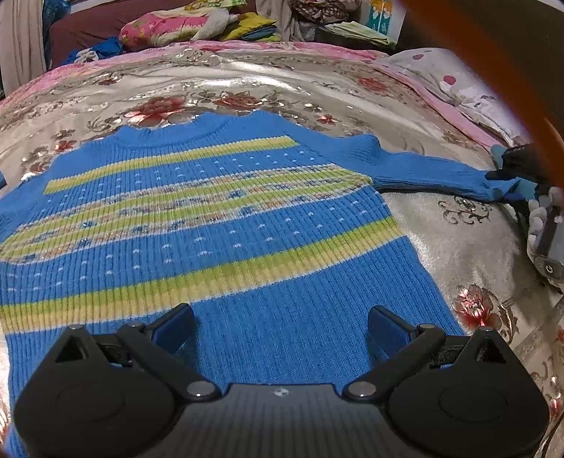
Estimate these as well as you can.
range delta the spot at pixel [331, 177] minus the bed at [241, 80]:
-8.8 inches
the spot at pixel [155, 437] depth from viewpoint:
1.5 inches
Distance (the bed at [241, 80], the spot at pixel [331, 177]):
13.9 inches
